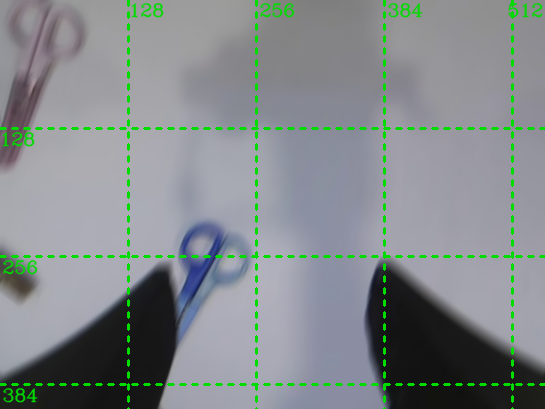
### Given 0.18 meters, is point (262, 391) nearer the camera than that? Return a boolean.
false

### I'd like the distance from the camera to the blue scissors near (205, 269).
about 0.31 meters

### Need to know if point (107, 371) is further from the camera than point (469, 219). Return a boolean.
false

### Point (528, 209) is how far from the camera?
about 0.31 meters

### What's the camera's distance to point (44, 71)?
about 0.31 meters

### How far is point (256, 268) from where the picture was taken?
about 0.32 meters

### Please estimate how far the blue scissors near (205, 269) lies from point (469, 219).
about 0.20 meters

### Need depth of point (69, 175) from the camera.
about 0.32 meters

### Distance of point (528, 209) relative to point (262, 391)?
about 0.24 meters

